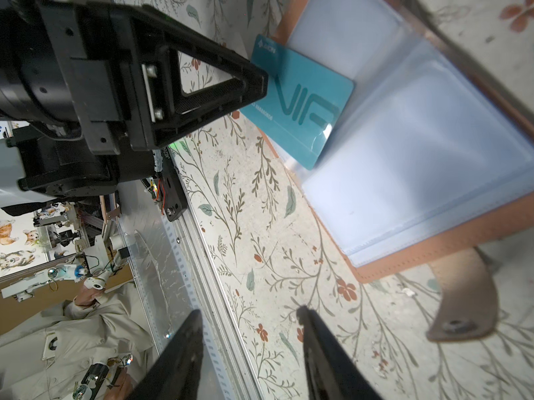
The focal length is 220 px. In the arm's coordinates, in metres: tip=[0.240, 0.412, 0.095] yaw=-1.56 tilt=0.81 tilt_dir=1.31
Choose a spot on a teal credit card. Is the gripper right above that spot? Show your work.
Teal credit card: pixel (303, 104)
Where the gripper would land: (346, 251)
Gap right in the picture ≈ -0.035 m
Gap up in the picture ≈ 0.089 m
Picture right, in the arm's axes = (cos(yaw), sin(yaw)) = (cos(-1.56), sin(-1.56)) = (0.011, -1.000)
Picture up, in the arm's axes = (-sin(yaw), cos(yaw)) = (1.000, 0.011)
Move = gap right × picture right + gap up × picture up = -0.035 × (0.011, -1.000) + 0.089 × (1.000, 0.011) = (0.089, 0.036) m
Target = tip + move = (0.240, 0.412) + (0.089, 0.036) = (0.329, 0.448) m
Length of the move = √(0.089² + 0.036²) = 0.096 m
Lined up (within 0.02 m)? 0.096 ≥ 0.02, so no
